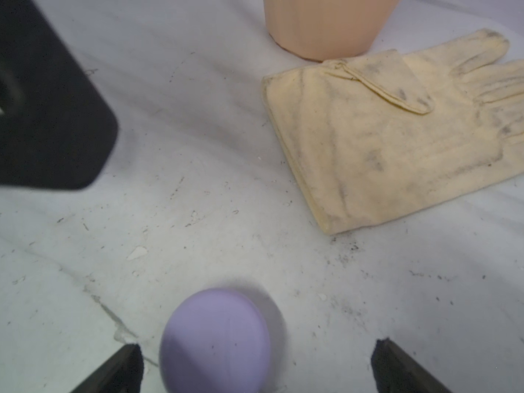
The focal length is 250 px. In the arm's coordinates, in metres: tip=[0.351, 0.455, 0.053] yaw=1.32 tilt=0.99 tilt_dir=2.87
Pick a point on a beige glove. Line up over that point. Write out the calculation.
Beige glove: at (399, 132)
Where the gripper would land: (250, 355)
Error right in the image ≈ 0.110 m
Error up in the image ≈ 0.138 m
Image right, in the arm's axes = (cos(yaw), sin(yaw)) = (cos(1.32), sin(1.32)) = (0.248, 0.969)
Image up, in the arm's axes = (-sin(yaw), cos(yaw)) = (-0.969, 0.248)
Move = error right · image right + error up · image up = 0.110 · (0.248, 0.969) + 0.138 · (-0.969, 0.248) = (-0.106, 0.141) m
Target = tip + move = (0.351, 0.455) + (-0.106, 0.141) = (0.245, 0.596) m
Length of the move = √((-0.106)² + 0.141²) = 0.176 m
Already lined up (within 0.02 m)? 0.176 ≥ 0.02, so no
